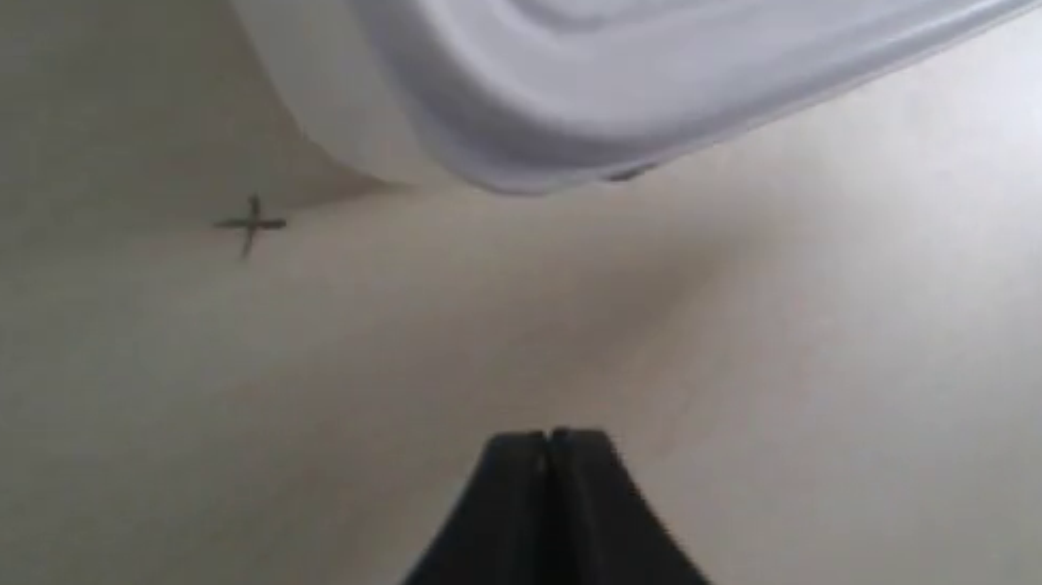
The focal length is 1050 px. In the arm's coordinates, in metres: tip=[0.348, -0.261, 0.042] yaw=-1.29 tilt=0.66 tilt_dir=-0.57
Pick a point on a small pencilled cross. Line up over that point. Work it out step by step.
Small pencilled cross: pixel (250, 220)
Where the gripper would land: (369, 446)
Gap right in the picture ~ -0.019 m
Gap up in the picture ~ 0.036 m
Picture right, in the arm's axes = (cos(yaw), sin(yaw)) = (cos(-1.29), sin(-1.29)) = (0.277, -0.961)
Picture up, in the arm's axes = (-sin(yaw), cos(yaw)) = (0.961, 0.277)
Move = gap right * picture right + gap up * picture up = -0.019 * (0.277, -0.961) + 0.036 * (0.961, 0.277) = (0.029, 0.028) m
Target = tip + move = (0.348, -0.261) + (0.029, 0.028) = (0.377, -0.233) m
Distance to move = sqrt(0.029**2 + 0.028**2) = 0.040 m
Lined up before the move (within 0.02 m)? 0.040 >= 0.02, so no
